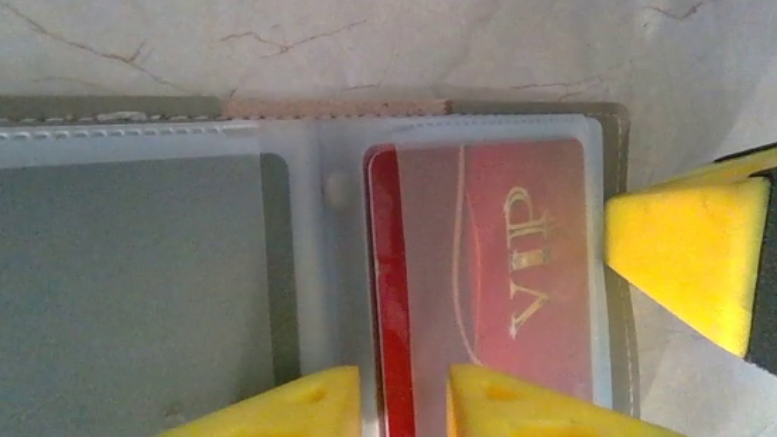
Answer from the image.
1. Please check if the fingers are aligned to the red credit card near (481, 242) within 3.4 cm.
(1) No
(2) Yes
(2) Yes
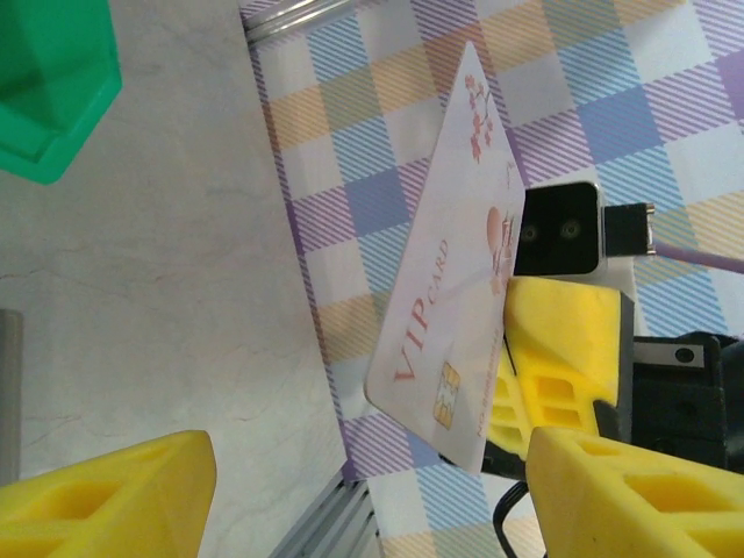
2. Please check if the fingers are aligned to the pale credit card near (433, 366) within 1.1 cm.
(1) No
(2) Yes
(1) No
